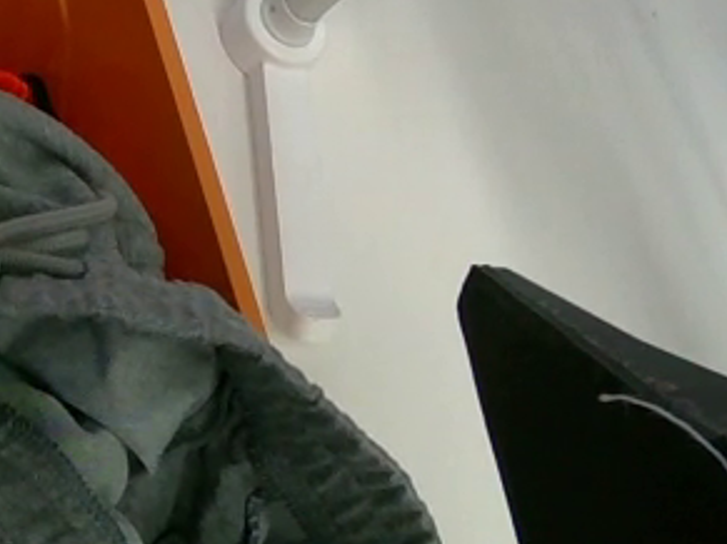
depth of pixel (483,445): 57.0 centimetres
proximity winner pixel (625,395) vs pixel (168,405): Pixel (625,395)
farther from viewpoint pixel (440,180) vs pixel (550,383): Pixel (440,180)
more distant of pixel (365,412) / pixel (630,223): Pixel (630,223)
spatial distance pixel (550,383) to pixel (440,180): 49.5 centimetres
